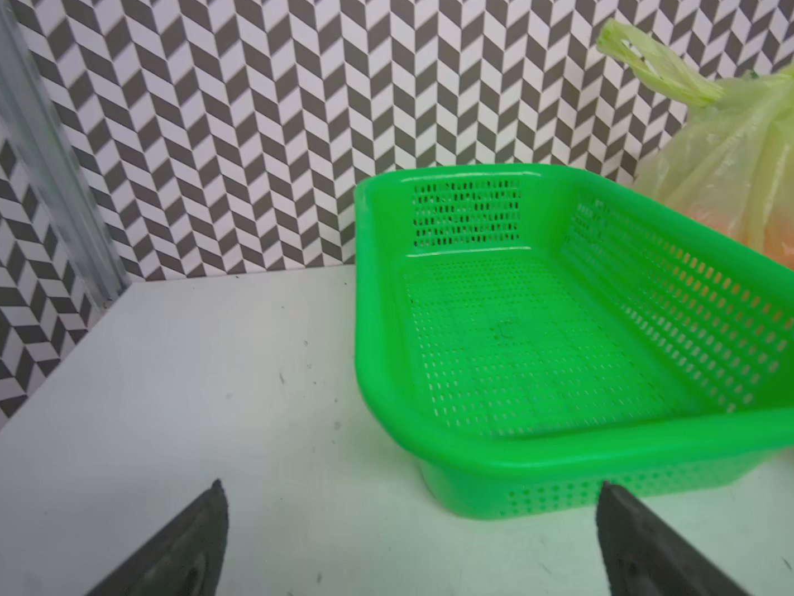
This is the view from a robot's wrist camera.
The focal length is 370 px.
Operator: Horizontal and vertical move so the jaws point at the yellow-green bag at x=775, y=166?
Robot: I'd say 11.8 in right and 1.3 in up.
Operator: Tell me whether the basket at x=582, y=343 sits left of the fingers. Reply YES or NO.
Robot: NO
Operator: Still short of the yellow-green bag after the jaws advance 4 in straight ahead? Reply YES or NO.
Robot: YES
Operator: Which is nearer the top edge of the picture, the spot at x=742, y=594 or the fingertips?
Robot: The fingertips are closer to the top edge than the spot at x=742, y=594.
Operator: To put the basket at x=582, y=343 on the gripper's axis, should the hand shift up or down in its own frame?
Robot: Go down.
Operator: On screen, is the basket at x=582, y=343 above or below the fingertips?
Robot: The basket at x=582, y=343 appears above the fingertips in the frame.
